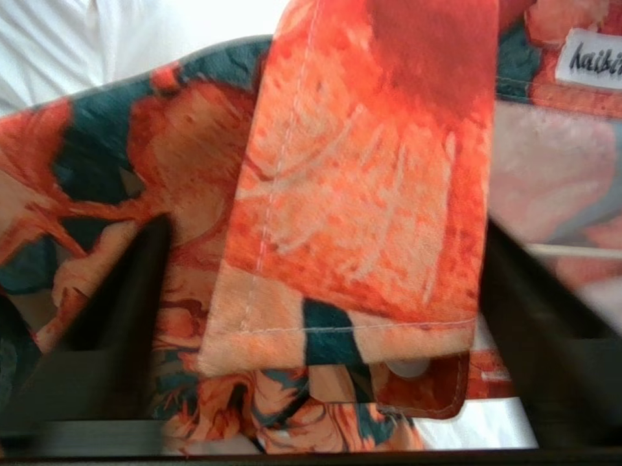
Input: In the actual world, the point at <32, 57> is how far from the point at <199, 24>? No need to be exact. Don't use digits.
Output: thirty-two centimetres
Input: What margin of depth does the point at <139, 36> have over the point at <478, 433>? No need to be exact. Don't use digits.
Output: ten centimetres
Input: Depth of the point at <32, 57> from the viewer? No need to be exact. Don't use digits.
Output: seventy-five centimetres
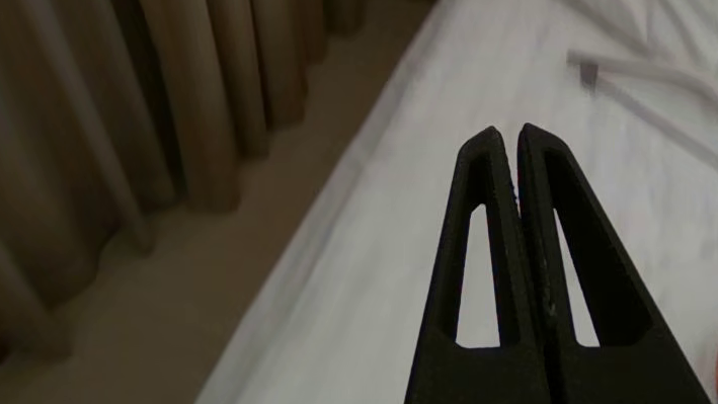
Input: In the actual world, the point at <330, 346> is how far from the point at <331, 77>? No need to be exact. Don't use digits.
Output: one hundred fifty-five centimetres
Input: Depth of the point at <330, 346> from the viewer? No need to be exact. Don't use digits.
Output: seventy-seven centimetres
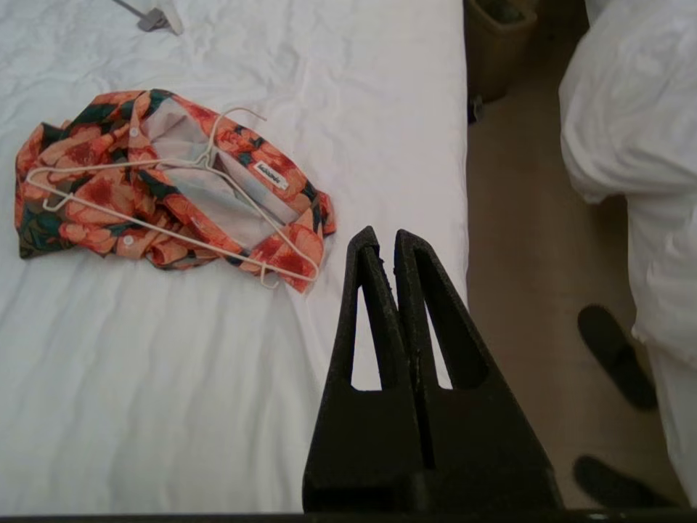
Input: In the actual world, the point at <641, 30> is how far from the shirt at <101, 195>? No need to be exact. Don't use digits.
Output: one hundred five centimetres
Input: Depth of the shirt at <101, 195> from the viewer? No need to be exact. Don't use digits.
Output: fifty-nine centimetres
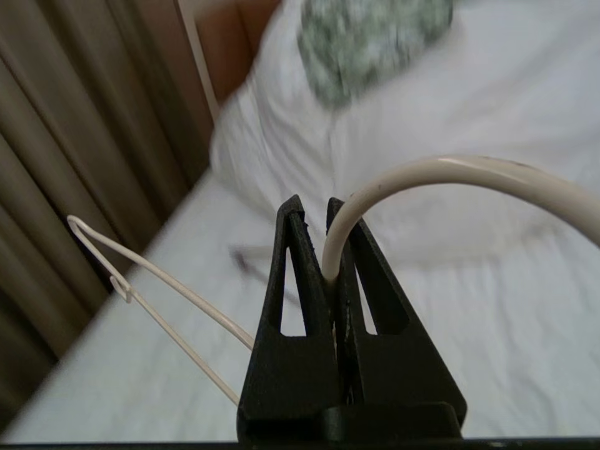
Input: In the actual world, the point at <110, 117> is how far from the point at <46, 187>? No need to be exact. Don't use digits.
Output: forty-three centimetres
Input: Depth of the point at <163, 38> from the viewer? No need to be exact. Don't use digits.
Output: one hundred seventy-two centimetres
